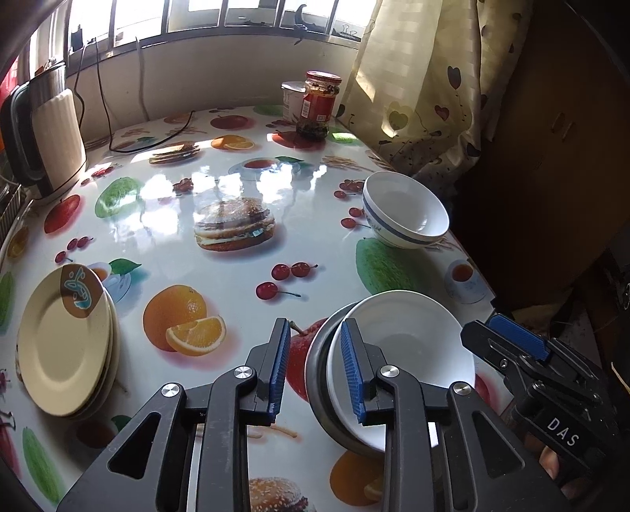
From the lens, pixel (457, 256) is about 308 mm away.
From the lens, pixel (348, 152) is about 424 mm away.
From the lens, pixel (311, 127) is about 405 mm away.
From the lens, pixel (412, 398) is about 62 mm away.
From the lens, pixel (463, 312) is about 253 mm away.
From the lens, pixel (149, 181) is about 280 mm away.
